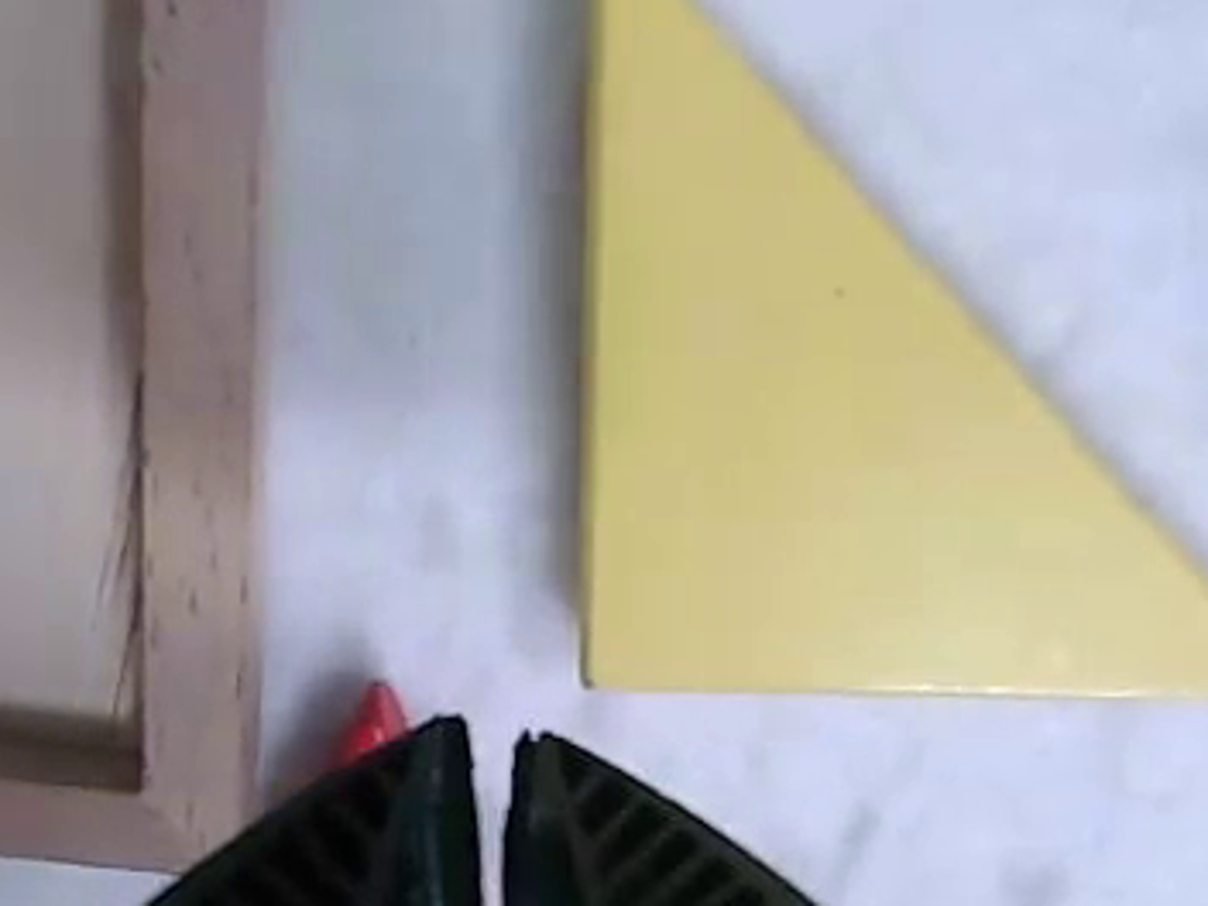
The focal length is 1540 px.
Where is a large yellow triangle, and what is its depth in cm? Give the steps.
Pixel: (839, 499)
Opposite edges: (584, 632), (955, 300)
Size in the image = √((955 − 584)² + (632 − 300)²) = 498 px
Physical size ≈ 4.5 cm
Distance = focal length × physical size / size in the image = 1540 × 4.5 / 498 = 13.9 cm
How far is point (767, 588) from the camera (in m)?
0.144
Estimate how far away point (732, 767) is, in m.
0.163
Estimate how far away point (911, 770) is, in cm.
16.2
